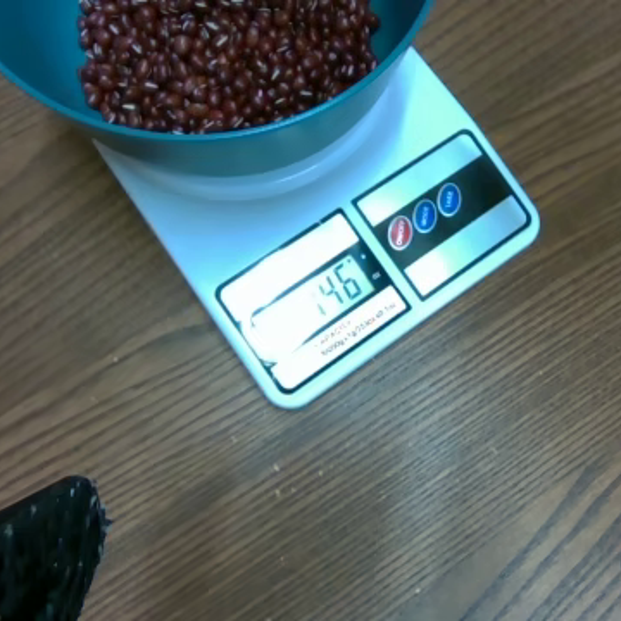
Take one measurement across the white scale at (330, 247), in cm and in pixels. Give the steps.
Physical span ≈ 15.0 cm
Opposite edges: (190, 283), (455, 100)
Apparent span = √((455 − 190)² + (283 − 100)²) = 322 px
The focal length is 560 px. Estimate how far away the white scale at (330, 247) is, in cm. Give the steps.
Distance from the camera = focal length × physical span / apparent span = 560 × 15.0 / 322 = 26.1 cm
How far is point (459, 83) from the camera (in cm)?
29.6
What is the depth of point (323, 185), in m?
0.253
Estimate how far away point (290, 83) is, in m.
0.223
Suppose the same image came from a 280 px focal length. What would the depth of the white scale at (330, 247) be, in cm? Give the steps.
Distance from the camera = focal length × physical span / apparent span = 280 × 15.0 / 322 = 13.0 cm
